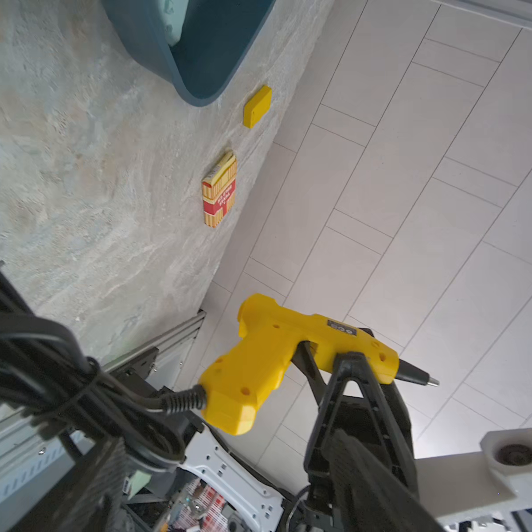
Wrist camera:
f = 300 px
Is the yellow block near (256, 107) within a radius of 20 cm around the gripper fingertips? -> No.
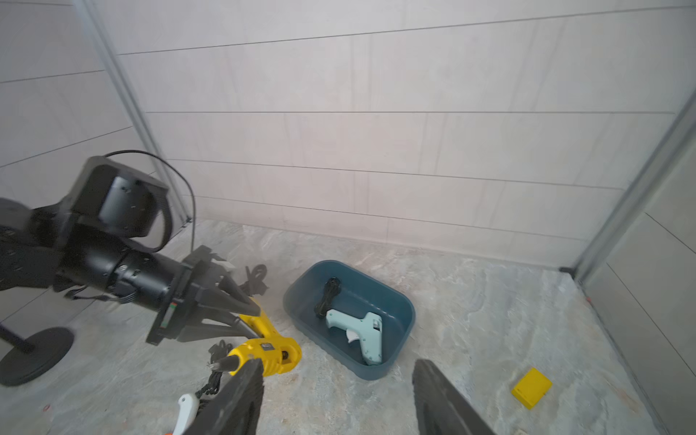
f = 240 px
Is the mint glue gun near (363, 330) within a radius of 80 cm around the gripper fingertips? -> Yes.
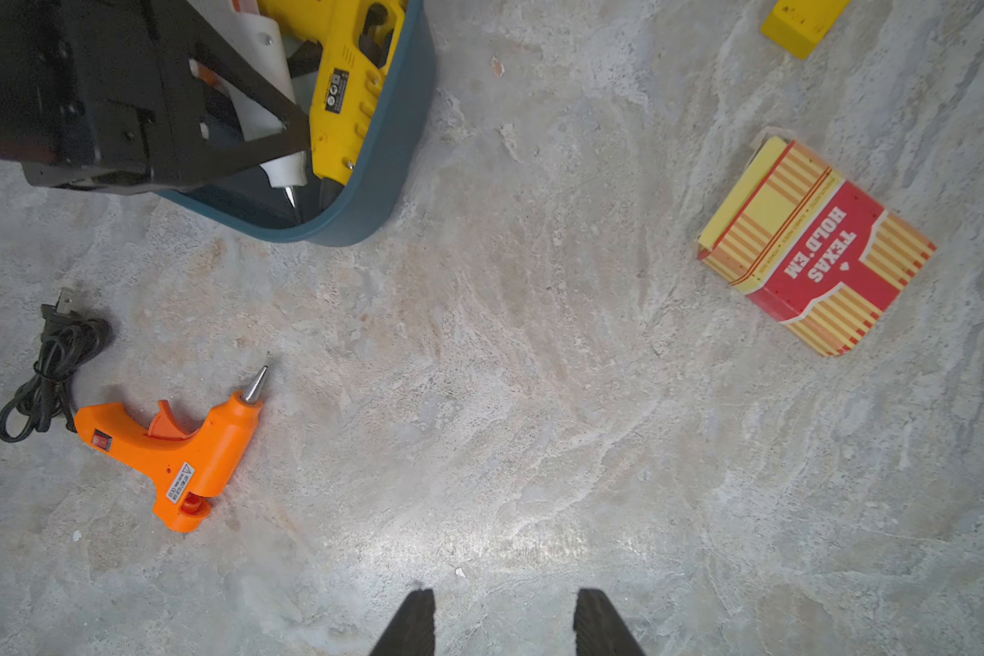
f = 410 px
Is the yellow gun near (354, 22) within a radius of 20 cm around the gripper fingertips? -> No.
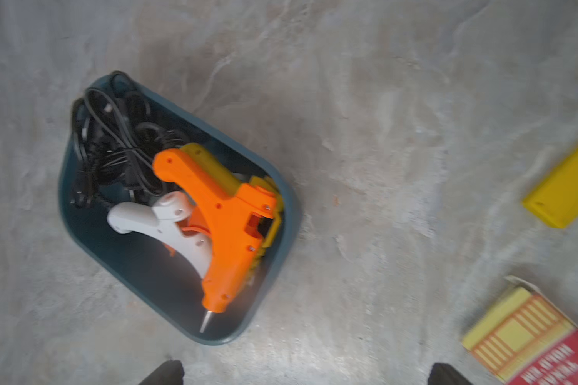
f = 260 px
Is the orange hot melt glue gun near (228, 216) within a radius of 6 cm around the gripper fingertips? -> No.
